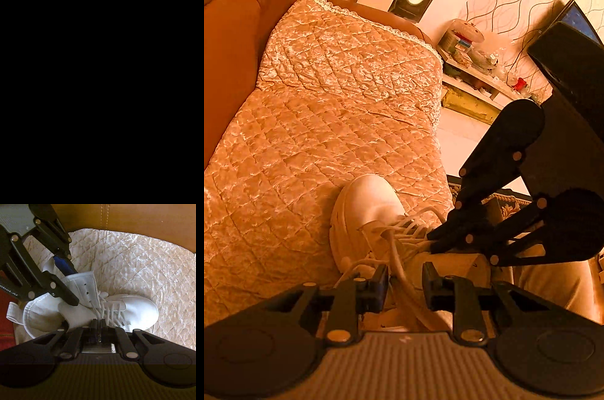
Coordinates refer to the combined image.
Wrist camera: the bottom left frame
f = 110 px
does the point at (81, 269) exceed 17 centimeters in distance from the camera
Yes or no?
Yes.
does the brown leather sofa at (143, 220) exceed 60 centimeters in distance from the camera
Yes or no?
No.
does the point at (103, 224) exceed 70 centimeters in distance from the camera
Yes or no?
No.
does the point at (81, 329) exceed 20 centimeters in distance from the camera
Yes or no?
No.
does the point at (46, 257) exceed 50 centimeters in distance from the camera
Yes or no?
No.
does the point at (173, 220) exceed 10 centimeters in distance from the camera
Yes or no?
Yes.
